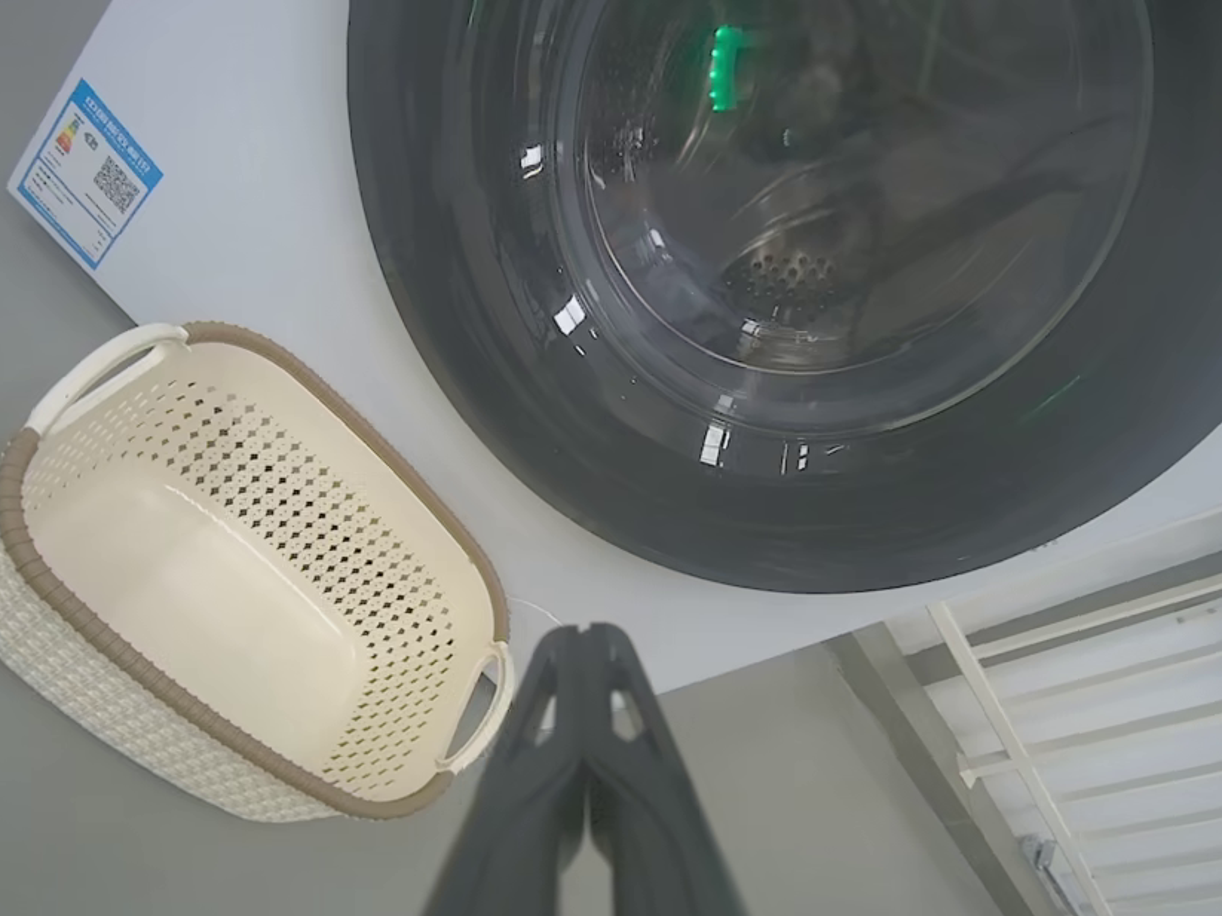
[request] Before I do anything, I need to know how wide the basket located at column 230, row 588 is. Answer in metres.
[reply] 0.282 m.
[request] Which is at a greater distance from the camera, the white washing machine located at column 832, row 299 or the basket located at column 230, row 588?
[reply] The basket.
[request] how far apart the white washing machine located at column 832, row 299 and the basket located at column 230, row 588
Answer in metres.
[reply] 0.442 m.
